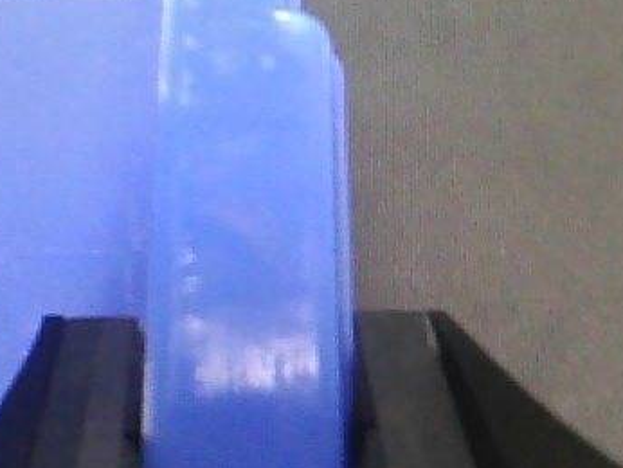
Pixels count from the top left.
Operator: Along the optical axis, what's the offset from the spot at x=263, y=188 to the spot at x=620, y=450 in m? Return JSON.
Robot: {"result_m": 0.306}
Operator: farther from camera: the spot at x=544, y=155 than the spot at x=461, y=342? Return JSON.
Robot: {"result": true}
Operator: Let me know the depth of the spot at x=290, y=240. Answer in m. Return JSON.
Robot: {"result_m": 0.100}
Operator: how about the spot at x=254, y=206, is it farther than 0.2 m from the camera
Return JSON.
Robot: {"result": false}
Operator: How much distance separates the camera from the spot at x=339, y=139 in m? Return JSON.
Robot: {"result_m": 0.105}
